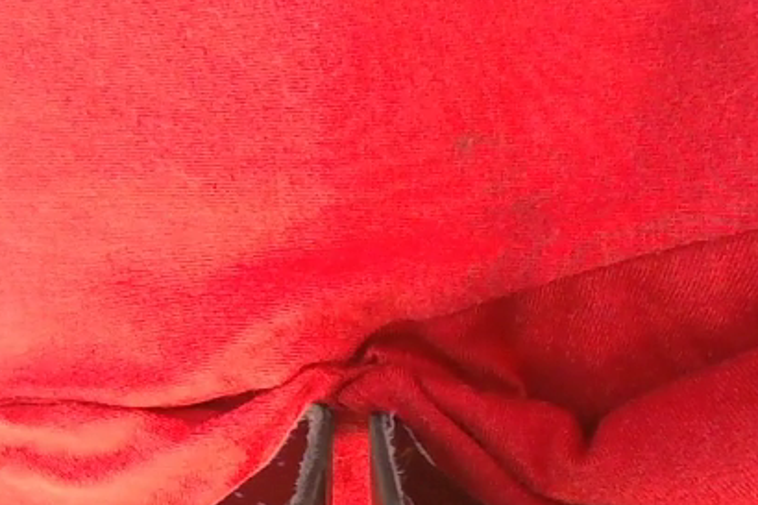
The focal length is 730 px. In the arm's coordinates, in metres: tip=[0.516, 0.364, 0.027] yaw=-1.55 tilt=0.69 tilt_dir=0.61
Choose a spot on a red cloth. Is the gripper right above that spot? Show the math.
Red cloth: pixel (557, 172)
Going straight down, the gripper lands at: (367, 406)
Error right in the image ≈ 0.034 m
Error up in the image ≈ 0.049 m
Image right, in the arm's axes = (cos(yaw), sin(yaw)) = (cos(-1.55), sin(-1.55)) = (0.021, -1.000)
Image up, in the arm's axes = (-sin(yaw), cos(yaw)) = (1.000, 0.021)
Move = error right × image right + error up × image up = 0.034 × (0.021, -1.000) + 0.049 × (1.000, 0.021) = (0.050, -0.033) m
Goal = tip + move = (0.516, 0.364) + (0.050, -0.033) = (0.566, 0.331) m
Length of the move = √(0.050² + (-0.033)²) = 0.060 m
Lined up (within 0.02 m)? 0.060 ≥ 0.02, so no
